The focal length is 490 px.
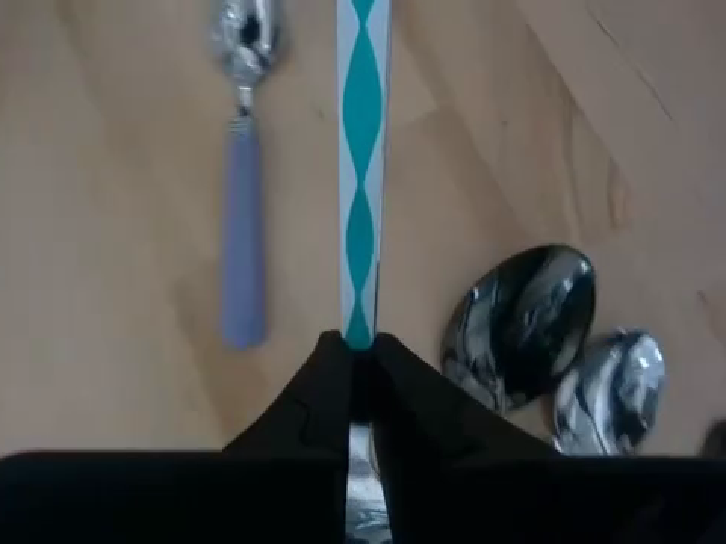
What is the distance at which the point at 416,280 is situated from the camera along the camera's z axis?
0.633 feet

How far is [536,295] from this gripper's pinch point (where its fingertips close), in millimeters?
81

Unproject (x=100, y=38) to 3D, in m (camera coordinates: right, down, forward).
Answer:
(-0.116, -0.103, 0.206)

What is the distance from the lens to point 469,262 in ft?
0.637

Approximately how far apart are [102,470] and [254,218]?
167mm

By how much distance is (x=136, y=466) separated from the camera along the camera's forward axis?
0.033 meters

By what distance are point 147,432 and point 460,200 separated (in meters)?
0.153

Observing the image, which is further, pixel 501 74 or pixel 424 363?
pixel 501 74

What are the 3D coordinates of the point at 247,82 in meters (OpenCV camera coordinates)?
(-0.049, -0.080, 0.204)

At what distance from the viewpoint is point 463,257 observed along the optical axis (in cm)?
19.4

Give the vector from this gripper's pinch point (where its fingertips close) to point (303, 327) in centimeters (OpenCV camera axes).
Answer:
(-2.4, 0.1, 8.0)

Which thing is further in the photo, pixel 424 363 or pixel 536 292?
pixel 536 292

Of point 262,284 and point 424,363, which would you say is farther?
point 262,284

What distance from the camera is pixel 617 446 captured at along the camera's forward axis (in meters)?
0.174

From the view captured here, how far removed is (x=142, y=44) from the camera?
0.677 feet

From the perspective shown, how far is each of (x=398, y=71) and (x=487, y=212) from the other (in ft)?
0.228

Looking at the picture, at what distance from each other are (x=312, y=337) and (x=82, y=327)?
0.093 m

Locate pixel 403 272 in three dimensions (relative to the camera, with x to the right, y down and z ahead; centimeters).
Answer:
(1.5, 0.0, 19.3)

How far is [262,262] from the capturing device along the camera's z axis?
19.3 centimetres

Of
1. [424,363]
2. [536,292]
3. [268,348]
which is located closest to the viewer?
[424,363]

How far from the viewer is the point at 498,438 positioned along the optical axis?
0.208 feet

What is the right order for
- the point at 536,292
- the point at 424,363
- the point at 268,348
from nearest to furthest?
the point at 424,363 → the point at 536,292 → the point at 268,348

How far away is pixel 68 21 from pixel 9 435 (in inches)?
7.05

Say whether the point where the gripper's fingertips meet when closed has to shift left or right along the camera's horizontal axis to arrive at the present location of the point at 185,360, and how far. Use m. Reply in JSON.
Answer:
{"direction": "left", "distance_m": 0.071}

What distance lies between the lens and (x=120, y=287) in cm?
19.1

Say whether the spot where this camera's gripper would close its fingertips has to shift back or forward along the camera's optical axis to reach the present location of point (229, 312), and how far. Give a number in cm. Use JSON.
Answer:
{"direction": "forward", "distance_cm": 7.6}

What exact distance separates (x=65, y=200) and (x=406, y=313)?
5.84 inches
